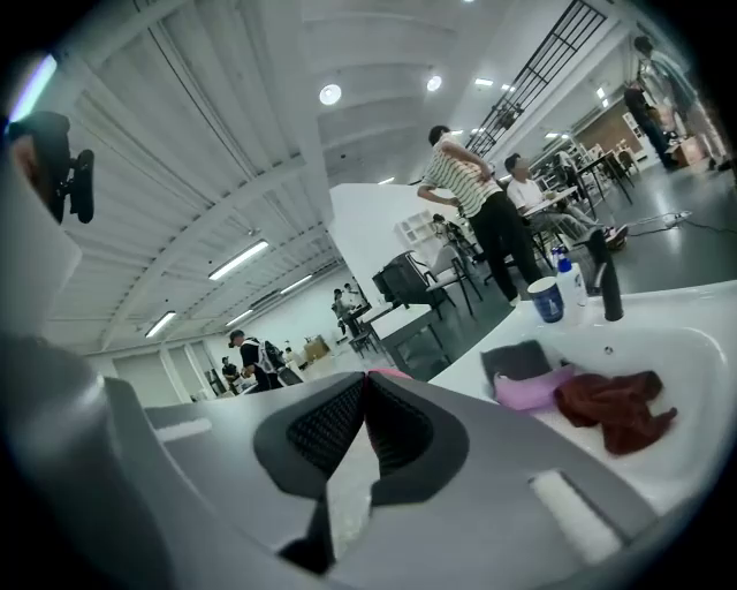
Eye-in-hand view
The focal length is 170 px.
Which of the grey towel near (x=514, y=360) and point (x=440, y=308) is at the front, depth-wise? The grey towel near (x=514, y=360) is closer to the camera.
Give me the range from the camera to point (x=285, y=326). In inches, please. The depth is 189.0 inches.
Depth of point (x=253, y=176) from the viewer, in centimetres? The depth is 161.0 centimetres.
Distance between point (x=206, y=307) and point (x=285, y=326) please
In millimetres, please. approx 2192 millimetres
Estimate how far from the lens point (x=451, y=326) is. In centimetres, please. It's 177.1 centimetres away.
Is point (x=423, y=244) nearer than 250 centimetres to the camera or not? no
